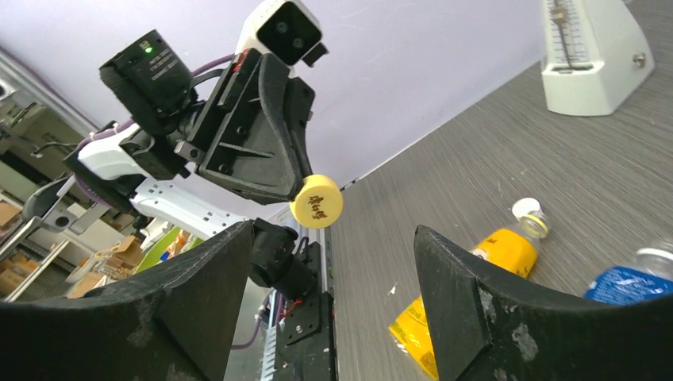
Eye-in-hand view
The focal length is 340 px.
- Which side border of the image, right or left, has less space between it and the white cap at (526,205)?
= right
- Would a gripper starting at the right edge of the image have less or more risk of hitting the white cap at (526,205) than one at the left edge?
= more
